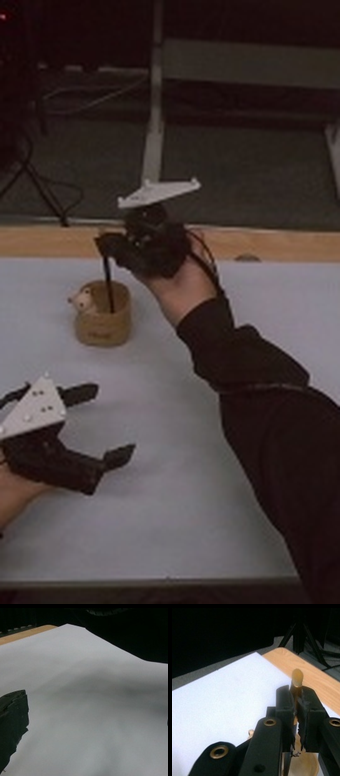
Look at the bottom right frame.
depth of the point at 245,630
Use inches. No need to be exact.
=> about 45in
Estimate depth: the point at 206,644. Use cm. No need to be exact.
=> about 110cm
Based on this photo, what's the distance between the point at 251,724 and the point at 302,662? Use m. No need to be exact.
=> about 0.24m
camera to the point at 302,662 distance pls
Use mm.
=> about 427mm
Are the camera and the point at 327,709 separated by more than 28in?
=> no
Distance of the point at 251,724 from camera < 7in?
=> no
